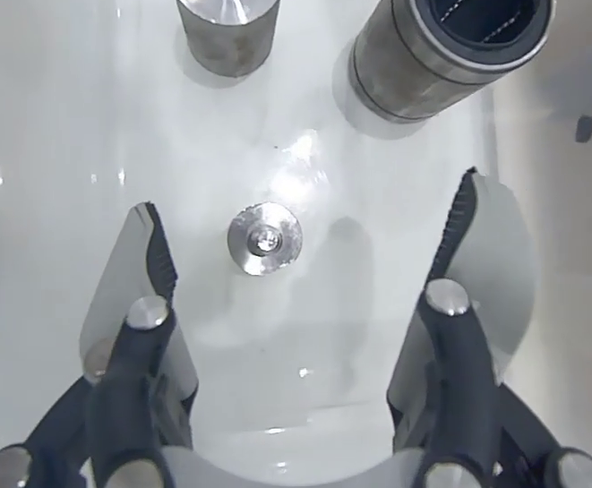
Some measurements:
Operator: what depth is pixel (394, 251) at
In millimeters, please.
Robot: Roughly 197 millimeters.
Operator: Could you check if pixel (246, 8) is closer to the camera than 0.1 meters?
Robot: no
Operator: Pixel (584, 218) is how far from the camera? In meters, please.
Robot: Somewhere near 0.152 meters.
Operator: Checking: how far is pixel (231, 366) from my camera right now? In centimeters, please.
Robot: That's 19.2 centimeters.
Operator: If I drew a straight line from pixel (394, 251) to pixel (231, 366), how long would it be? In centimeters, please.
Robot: Somewhere around 8.8 centimeters.
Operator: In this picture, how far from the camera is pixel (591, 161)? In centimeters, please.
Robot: Pixel (591, 161) sits about 14.5 centimeters away.
